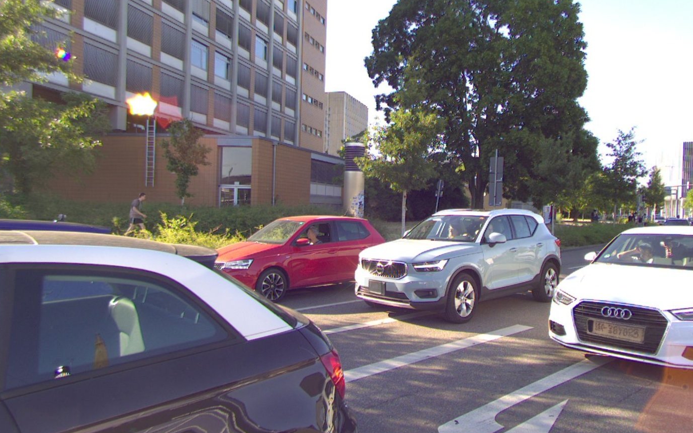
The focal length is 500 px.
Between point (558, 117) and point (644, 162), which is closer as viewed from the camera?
point (644, 162)

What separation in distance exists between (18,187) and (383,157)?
20088mm

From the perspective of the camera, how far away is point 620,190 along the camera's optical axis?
32356mm

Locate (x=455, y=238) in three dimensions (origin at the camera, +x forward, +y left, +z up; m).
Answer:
(7.55, -1.66, -0.32)

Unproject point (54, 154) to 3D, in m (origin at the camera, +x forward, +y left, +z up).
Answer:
(24.71, 14.34, 2.92)

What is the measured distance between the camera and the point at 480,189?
37.4 metres

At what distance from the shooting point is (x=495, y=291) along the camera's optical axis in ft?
25.0

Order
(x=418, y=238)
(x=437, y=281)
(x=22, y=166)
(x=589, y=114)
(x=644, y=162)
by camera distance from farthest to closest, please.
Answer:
(x=589, y=114)
(x=644, y=162)
(x=22, y=166)
(x=418, y=238)
(x=437, y=281)

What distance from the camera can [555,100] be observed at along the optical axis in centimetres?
3085

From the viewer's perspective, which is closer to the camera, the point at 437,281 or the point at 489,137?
the point at 437,281

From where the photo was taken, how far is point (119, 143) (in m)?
29.3

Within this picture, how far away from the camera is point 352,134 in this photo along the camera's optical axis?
27163 millimetres

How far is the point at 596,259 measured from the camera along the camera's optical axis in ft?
20.0

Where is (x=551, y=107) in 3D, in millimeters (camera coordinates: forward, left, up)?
(33440, -13941, 7090)

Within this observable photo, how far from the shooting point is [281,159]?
2957 centimetres

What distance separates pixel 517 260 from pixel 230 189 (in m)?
23.6

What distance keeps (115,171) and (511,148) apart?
24.3 m

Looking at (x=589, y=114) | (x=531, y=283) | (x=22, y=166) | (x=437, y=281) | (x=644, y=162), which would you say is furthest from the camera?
(x=589, y=114)

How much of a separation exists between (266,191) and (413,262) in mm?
21990

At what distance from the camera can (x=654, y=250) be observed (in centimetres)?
667

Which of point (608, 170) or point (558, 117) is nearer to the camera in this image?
point (608, 170)

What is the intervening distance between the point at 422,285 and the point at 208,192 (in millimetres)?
23056

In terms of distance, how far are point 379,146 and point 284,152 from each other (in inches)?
614
